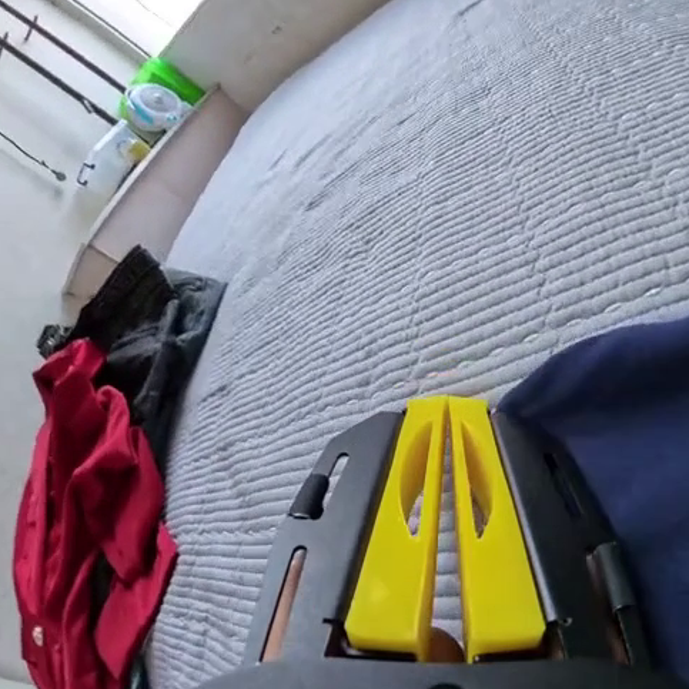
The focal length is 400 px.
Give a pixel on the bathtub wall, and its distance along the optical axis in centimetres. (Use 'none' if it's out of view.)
none
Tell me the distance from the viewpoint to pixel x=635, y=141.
16.9 cm.
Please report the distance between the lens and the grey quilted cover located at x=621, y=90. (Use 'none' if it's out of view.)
19.8 cm.
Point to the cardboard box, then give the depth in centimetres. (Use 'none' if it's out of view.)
none
